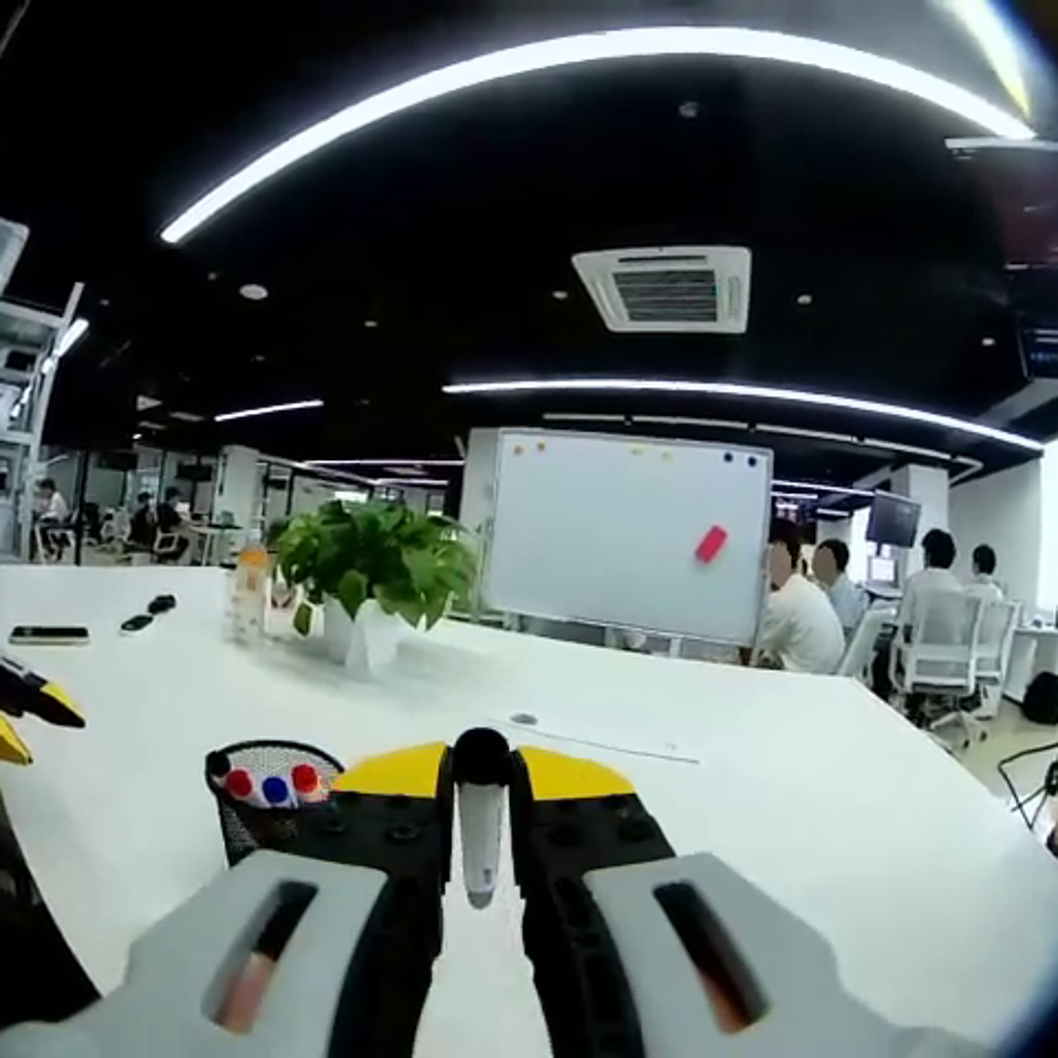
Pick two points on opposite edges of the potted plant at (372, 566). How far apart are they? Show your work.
Physical size: about 29.6 cm
Endpoints: (305, 594), (454, 534)
Size in the image = sqrt((454 - 305)^2 + (594 - 534)^2) = 161 px
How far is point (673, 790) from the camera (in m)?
0.42
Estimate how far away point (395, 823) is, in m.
0.07
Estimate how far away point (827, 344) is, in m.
2.32
